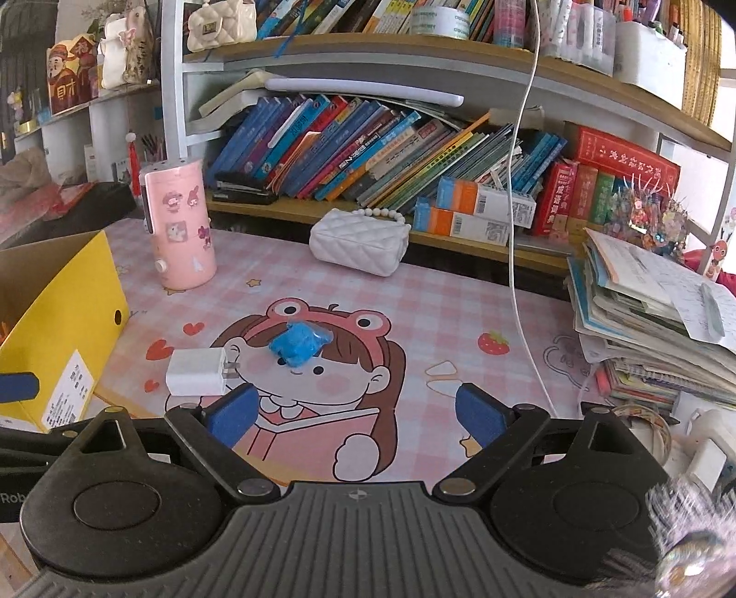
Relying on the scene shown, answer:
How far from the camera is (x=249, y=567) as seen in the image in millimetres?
35

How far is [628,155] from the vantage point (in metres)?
0.379

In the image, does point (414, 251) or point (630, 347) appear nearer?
point (630, 347)

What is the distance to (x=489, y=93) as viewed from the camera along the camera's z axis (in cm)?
46.6

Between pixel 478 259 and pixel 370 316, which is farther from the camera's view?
pixel 478 259

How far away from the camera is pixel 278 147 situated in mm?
553

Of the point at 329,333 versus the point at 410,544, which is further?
the point at 329,333

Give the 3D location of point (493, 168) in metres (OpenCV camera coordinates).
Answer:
(0.211, -0.208, 0.464)

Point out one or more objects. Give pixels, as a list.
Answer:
- white cable [511, 236]

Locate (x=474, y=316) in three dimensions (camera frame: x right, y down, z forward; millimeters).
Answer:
(144, 14, 398)

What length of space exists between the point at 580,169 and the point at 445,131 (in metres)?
0.235

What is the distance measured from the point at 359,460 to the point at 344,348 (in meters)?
0.126

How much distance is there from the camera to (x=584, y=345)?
1.004ft

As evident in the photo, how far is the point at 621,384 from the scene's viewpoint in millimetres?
269

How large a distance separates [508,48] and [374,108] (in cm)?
23.3

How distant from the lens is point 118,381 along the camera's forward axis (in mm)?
278

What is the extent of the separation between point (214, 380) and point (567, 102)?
0.681 meters

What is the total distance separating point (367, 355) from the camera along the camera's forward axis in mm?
336
